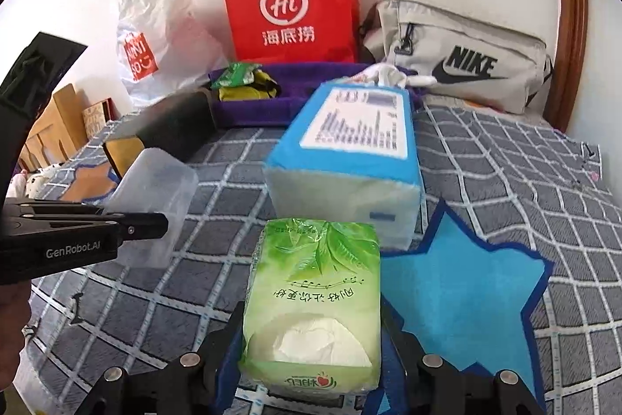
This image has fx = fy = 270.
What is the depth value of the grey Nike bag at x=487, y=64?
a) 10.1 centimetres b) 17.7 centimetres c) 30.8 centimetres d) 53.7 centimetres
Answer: c
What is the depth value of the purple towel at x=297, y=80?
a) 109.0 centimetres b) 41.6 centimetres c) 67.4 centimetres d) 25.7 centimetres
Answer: b
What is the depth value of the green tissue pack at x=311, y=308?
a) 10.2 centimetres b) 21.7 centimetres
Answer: a
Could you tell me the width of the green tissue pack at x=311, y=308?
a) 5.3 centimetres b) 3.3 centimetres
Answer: a
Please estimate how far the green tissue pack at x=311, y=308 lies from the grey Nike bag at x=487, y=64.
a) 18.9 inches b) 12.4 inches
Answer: a
